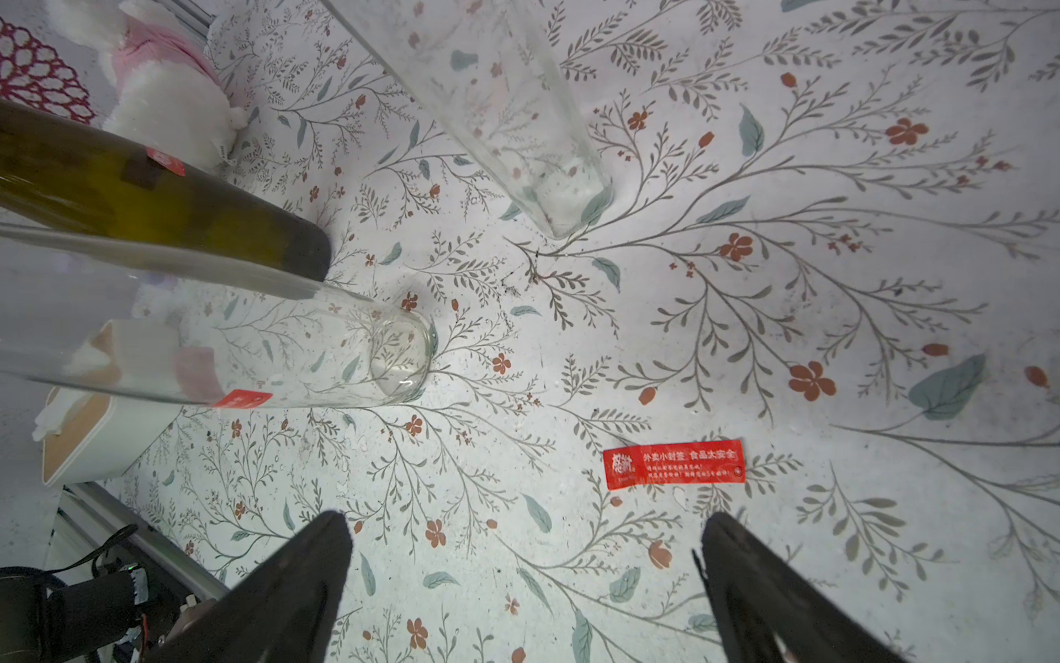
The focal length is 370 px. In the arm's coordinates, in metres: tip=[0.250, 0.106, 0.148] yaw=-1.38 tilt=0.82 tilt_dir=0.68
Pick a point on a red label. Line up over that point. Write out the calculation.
Red label: pixel (674, 465)
Where the gripper would land: (632, 472)
Gap right in the picture ≈ 0.022 m
Gap up in the picture ≈ 0.004 m
Picture right, in the arm's axes = (cos(yaw), sin(yaw)) = (cos(-1.38), sin(-1.38)) = (0.190, -0.982)
Picture up, in the arm's axes = (-sin(yaw), cos(yaw)) = (0.982, 0.190)
Move = gap right × picture right + gap up × picture up = 0.022 × (0.190, -0.982) + 0.004 × (0.982, 0.190) = (0.008, -0.021) m
Target = tip + move = (0.250, 0.106) + (0.008, -0.021) = (0.258, 0.085) m
Length of the move = √(0.008² + (-0.021)²) = 0.022 m
Already lined up (within 0.02 m)? 0.022 ≥ 0.02, so no
